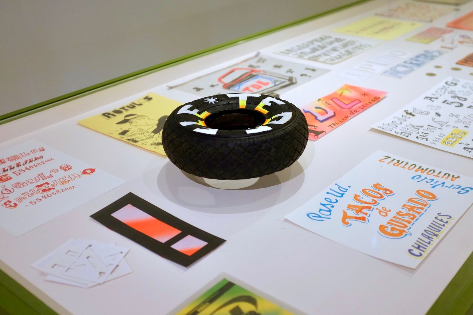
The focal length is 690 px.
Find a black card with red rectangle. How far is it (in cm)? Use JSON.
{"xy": [157, 229], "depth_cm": 107.3}
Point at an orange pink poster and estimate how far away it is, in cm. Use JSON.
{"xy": [338, 108], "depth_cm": 142.7}
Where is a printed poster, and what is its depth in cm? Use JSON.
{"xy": [253, 77], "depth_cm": 159.3}
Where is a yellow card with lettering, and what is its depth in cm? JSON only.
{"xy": [136, 121], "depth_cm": 139.5}
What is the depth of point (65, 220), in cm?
110.3
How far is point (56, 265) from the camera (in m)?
1.014
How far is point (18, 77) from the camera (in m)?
1.396
